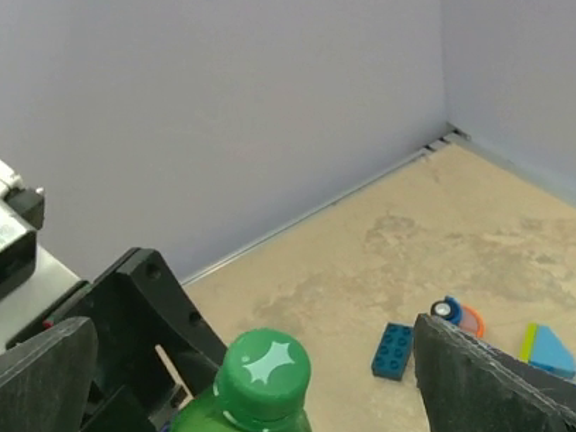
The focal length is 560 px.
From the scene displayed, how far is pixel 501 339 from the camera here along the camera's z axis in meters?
0.61

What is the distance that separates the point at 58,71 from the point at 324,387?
0.47 metres

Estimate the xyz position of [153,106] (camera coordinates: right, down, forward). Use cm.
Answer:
(-17.3, -13.9, 71.4)

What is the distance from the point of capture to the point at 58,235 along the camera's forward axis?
0.73m

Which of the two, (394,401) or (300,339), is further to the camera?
(300,339)

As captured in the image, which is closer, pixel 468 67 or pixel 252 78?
pixel 252 78

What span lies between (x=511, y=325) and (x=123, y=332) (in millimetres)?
491

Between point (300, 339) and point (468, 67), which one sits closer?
point (300, 339)

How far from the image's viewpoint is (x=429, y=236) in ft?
2.50

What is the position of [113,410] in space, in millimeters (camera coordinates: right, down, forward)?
(-83, 92, 254)

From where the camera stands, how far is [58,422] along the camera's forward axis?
11.8 cm

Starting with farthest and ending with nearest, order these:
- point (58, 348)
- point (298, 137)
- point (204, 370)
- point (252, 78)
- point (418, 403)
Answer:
point (298, 137) → point (252, 78) → point (418, 403) → point (204, 370) → point (58, 348)

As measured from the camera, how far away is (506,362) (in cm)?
10.5

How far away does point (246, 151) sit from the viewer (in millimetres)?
812

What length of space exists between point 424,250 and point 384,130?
25.6 cm

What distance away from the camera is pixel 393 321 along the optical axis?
66.4 centimetres

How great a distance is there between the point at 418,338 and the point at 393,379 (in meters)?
0.48

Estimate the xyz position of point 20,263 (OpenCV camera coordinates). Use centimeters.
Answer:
(-11.2, 2.0, 22.6)

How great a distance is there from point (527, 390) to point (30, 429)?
0.303ft

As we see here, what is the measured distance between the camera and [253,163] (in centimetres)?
82.6

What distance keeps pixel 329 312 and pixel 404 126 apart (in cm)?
38.6

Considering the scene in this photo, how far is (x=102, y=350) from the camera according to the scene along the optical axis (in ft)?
0.83

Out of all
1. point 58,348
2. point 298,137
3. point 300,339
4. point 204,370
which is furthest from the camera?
point 298,137
